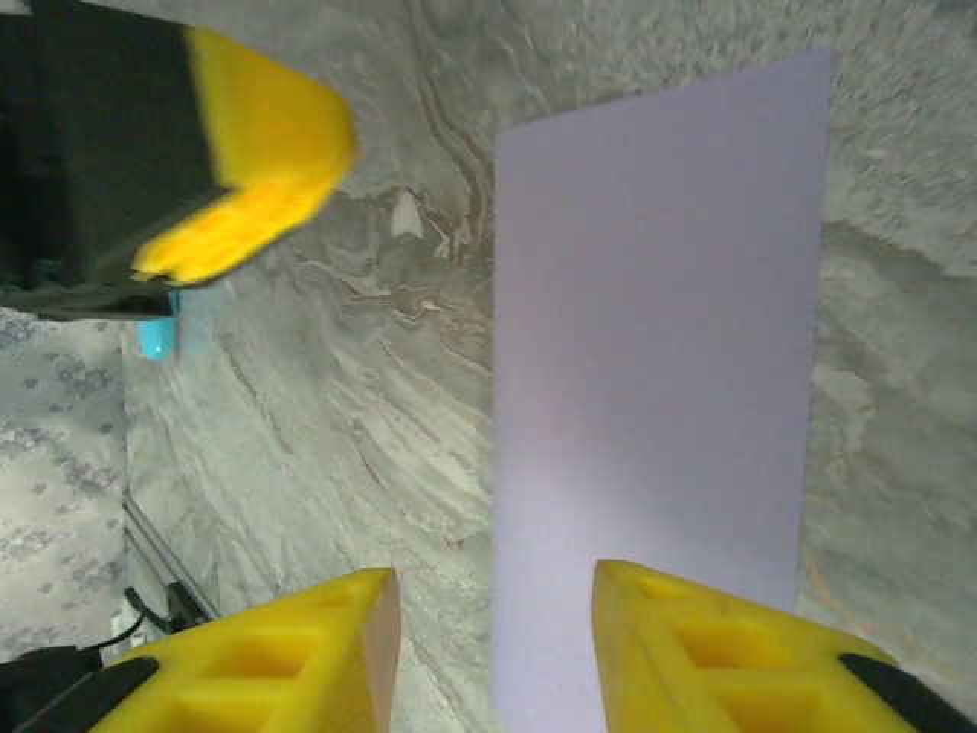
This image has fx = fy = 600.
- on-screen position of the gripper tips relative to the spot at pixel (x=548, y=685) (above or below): above
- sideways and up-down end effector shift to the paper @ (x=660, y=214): right by 4.3 centimeters; up by 4.2 centimeters
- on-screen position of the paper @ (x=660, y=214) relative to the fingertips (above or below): above
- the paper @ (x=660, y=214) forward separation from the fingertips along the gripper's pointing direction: 8.5 centimeters
